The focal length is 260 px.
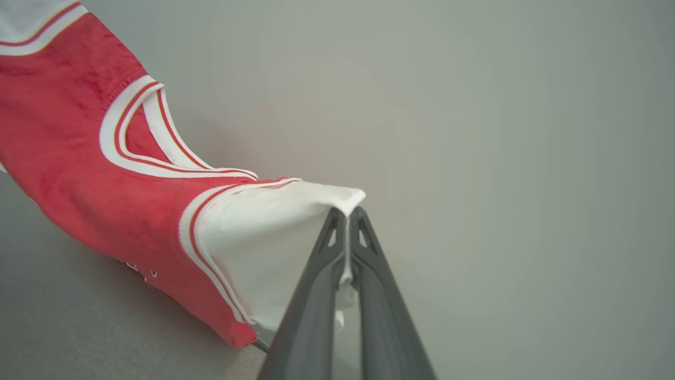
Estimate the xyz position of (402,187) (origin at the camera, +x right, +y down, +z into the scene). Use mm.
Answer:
(75, -3, 297)

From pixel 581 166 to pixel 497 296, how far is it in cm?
17.0

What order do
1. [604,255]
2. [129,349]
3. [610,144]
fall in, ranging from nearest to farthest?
[610,144], [604,255], [129,349]

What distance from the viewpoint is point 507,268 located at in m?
0.288

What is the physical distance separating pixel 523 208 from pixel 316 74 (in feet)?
0.845

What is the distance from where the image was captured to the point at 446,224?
0.965 ft

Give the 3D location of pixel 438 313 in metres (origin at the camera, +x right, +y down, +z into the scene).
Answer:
(0.139, 0.169, 0.350)

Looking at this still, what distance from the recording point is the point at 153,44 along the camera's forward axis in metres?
0.359

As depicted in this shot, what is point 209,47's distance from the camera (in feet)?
1.061

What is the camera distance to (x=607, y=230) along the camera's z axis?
0.235 m

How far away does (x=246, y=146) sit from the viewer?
36.5 cm

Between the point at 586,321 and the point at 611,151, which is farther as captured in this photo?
the point at 586,321

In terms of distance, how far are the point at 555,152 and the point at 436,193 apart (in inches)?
4.42

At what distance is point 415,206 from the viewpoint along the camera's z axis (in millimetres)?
301

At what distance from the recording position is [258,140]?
352 mm

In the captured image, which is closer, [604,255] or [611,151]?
[611,151]

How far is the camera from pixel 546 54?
0.725 feet

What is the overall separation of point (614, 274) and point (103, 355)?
0.530 meters

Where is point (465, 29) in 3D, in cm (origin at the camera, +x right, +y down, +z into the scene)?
(11.9, -14.9, 23.6)

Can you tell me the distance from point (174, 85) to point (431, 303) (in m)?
0.476

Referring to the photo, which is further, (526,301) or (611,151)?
(526,301)

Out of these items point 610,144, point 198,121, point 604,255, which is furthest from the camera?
point 198,121

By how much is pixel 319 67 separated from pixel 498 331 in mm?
391
